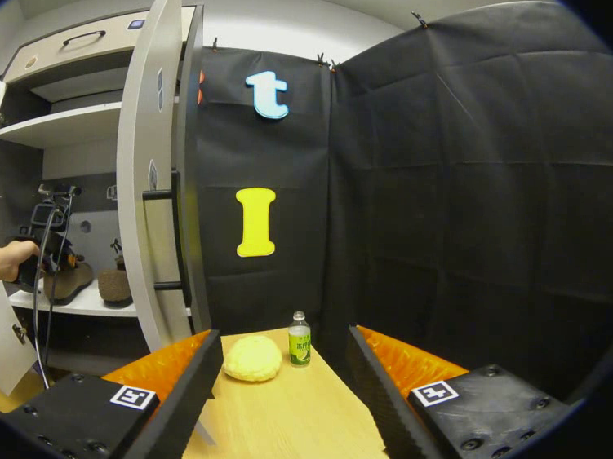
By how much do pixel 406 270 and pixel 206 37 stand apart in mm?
1467

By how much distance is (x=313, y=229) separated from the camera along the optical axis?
4.079ft

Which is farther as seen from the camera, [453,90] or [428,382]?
[453,90]

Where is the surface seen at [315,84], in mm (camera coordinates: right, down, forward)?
(63, -829, 1131)

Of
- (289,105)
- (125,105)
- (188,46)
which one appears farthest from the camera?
(289,105)

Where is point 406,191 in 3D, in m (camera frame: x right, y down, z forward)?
(0.352, -0.145, 0.863)

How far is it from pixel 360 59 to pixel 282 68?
38.6 cm

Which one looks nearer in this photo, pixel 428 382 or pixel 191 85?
pixel 428 382

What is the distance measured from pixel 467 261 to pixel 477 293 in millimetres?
119

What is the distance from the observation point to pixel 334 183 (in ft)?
3.967

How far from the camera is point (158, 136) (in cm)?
26.1

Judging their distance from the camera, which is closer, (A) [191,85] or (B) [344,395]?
(A) [191,85]

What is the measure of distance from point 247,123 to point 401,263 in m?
0.897

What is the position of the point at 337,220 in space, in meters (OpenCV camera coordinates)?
(0.146, -0.047, 1.212)

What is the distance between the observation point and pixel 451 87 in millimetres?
609

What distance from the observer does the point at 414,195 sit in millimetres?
831

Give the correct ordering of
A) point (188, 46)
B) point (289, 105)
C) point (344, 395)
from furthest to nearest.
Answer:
point (289, 105)
point (344, 395)
point (188, 46)

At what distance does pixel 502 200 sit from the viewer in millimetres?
563

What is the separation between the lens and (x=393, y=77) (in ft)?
2.629

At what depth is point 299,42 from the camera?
41.98 inches

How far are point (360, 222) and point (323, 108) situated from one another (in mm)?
669

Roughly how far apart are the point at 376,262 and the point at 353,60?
1.047m

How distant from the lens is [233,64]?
935 mm
